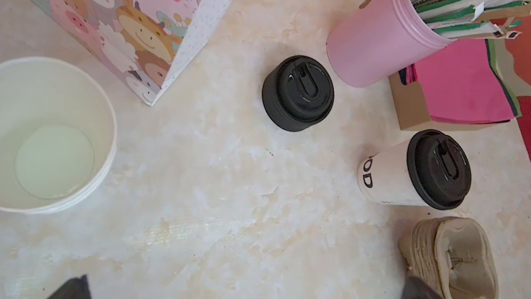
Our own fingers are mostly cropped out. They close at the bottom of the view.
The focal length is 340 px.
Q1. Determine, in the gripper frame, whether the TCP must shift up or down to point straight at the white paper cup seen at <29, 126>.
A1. down

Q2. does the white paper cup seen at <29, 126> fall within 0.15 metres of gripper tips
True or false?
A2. false

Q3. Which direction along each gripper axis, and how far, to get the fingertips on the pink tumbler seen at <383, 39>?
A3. 0.181 metres to the right / 0.043 metres down / 0.364 metres forward

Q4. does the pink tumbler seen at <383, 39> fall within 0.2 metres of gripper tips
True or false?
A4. false

